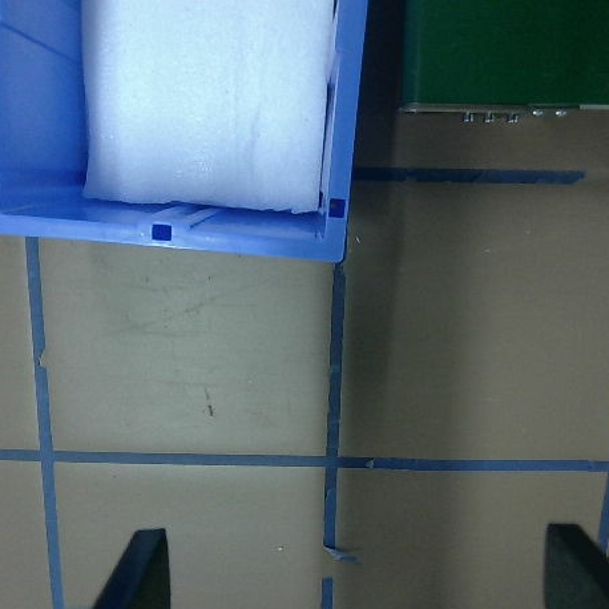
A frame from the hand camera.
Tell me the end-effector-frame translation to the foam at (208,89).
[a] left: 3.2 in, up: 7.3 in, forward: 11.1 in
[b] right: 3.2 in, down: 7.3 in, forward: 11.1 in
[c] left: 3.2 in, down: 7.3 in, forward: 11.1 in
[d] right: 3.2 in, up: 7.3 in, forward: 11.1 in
a
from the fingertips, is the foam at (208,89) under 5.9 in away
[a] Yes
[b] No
b
